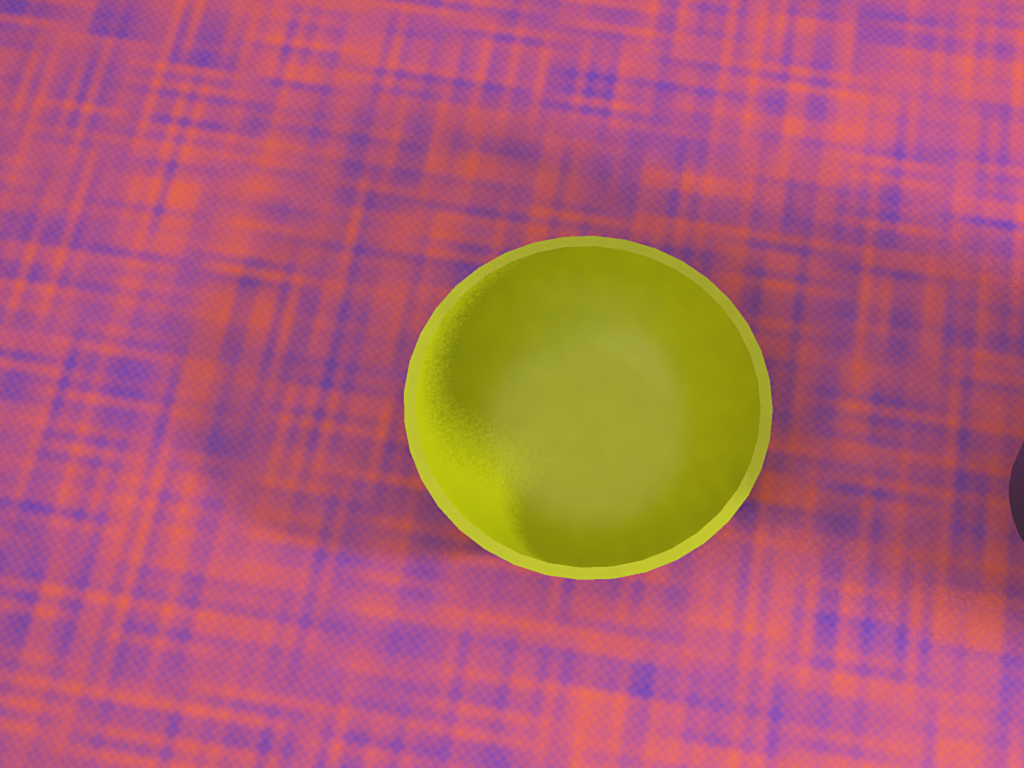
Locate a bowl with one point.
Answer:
(588,407)

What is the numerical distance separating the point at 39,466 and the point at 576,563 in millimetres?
150

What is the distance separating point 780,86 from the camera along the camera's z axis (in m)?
0.45

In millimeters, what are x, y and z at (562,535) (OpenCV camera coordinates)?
(13, 39, 392)

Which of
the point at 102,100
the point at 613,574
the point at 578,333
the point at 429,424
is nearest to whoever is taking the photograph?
the point at 613,574

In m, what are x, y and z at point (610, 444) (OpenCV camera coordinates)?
(0.026, 0.016, 0.405)

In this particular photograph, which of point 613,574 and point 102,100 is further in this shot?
point 102,100

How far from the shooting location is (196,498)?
40.5 centimetres

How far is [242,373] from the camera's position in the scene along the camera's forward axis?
41.8 centimetres

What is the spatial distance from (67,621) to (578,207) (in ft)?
0.59

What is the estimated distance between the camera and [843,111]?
1.467 feet

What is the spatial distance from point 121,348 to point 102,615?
7.6 centimetres

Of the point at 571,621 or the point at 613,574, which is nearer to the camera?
the point at 613,574

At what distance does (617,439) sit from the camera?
40.5 cm

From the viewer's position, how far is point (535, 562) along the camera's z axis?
0.36 meters

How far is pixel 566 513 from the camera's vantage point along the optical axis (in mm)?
398

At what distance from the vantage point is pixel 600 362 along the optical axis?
0.41 metres

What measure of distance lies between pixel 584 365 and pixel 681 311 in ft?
0.10
